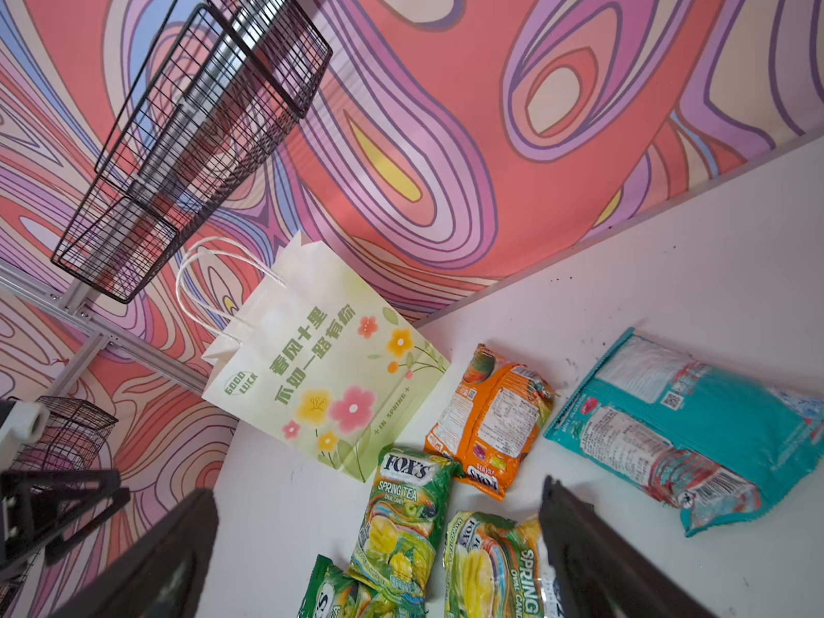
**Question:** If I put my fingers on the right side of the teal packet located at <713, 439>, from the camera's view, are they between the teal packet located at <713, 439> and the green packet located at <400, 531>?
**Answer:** No

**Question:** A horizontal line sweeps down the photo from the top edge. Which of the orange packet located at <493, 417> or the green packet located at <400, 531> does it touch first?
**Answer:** The orange packet

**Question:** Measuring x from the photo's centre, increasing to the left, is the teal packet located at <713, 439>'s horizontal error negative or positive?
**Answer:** Negative

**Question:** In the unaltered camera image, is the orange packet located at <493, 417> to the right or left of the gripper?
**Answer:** Right

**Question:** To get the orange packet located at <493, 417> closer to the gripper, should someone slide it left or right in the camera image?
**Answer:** Left

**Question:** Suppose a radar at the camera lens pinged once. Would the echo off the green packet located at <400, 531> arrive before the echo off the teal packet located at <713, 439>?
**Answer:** No

